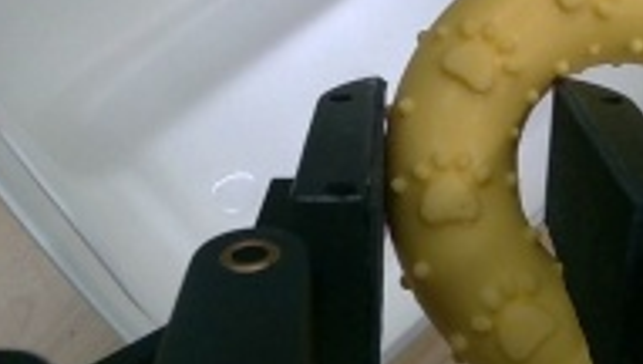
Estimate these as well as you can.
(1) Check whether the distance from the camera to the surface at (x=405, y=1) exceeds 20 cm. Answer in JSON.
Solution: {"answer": true}
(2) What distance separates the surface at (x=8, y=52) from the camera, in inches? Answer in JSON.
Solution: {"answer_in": 10.5}
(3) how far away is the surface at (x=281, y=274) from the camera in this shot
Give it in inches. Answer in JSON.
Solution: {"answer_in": 2.7}
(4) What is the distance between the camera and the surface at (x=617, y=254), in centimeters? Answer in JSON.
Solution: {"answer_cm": 7.2}
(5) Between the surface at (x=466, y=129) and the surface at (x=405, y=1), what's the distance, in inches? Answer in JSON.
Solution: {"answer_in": 10.8}
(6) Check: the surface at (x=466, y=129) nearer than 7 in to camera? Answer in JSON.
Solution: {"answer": true}
